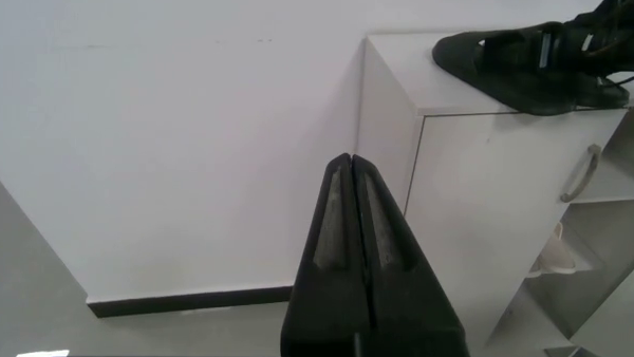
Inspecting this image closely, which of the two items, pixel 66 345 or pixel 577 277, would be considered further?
pixel 66 345

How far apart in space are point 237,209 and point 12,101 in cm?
41.2

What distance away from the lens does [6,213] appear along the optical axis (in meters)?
1.06

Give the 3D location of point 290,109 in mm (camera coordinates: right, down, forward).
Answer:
(-47, -121, 606)

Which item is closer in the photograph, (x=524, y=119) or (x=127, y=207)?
(x=524, y=119)

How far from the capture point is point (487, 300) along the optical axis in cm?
63.5

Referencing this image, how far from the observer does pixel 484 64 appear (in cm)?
37.2

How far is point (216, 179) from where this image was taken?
685 millimetres

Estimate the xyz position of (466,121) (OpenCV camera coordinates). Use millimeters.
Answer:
(156, -59, 357)

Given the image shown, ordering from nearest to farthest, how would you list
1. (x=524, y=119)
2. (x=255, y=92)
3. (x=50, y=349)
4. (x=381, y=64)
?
(x=524, y=119), (x=381, y=64), (x=255, y=92), (x=50, y=349)

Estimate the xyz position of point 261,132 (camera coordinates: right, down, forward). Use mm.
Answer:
(-101, -83, 629)

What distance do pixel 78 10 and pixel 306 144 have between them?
393 millimetres

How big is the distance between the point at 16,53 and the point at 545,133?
0.72 meters

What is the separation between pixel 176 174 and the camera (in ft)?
2.20

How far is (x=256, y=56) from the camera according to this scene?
543mm

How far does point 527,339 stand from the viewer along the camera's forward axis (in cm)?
77.8

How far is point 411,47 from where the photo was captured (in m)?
0.49

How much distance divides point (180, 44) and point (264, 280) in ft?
2.04

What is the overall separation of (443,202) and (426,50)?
21.3 centimetres

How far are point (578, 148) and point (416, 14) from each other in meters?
0.30

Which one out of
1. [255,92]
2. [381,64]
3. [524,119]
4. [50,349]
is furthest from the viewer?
[50,349]

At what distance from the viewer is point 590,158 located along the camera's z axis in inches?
15.96

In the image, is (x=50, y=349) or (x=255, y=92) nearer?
(x=255, y=92)
